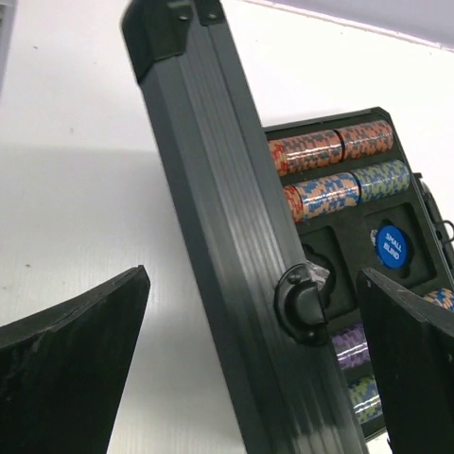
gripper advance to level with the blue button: 174 mm
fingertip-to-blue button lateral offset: Right by 148 mm
